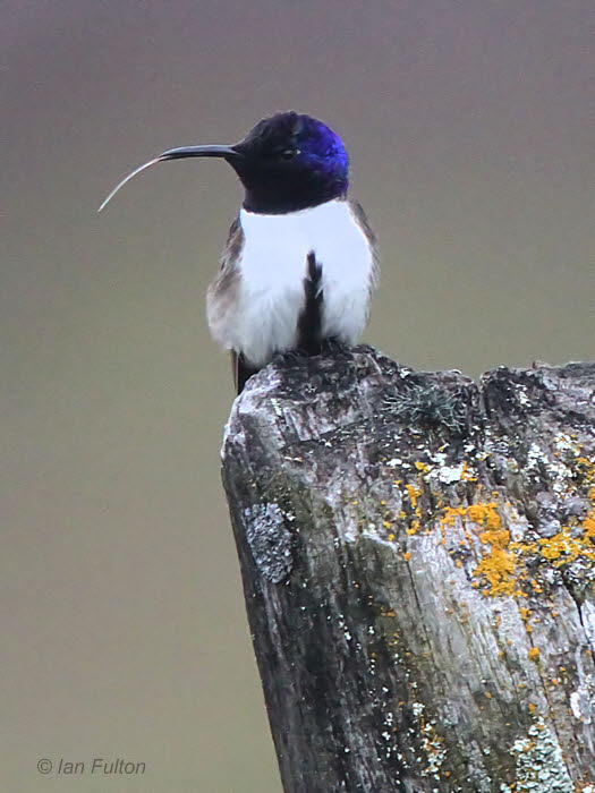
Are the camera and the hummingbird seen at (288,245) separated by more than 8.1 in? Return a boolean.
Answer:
True
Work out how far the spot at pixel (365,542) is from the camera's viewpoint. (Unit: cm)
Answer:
27 cm.
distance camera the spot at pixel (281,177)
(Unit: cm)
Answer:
39 cm.
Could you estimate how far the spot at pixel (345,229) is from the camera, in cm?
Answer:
40 cm.
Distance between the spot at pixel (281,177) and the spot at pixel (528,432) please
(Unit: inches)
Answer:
5 in.
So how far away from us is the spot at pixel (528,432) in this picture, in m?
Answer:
0.28 m.
